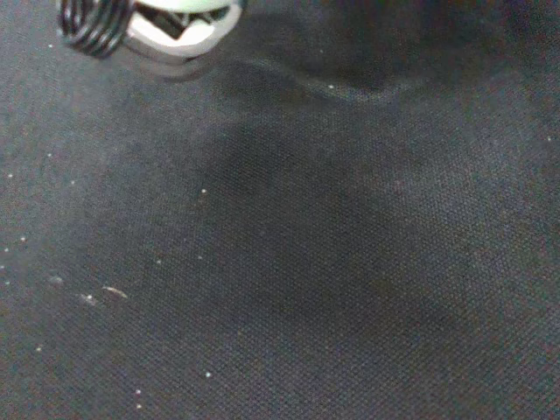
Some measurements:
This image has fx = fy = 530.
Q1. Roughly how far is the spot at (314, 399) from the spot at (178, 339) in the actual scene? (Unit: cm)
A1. 3.2

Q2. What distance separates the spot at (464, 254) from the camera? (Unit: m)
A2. 0.114

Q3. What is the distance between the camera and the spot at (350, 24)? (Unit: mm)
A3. 152

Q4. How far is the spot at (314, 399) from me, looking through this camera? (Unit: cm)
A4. 10.4

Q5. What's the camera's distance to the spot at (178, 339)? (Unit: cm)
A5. 11.5

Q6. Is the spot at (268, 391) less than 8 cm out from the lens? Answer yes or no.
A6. no

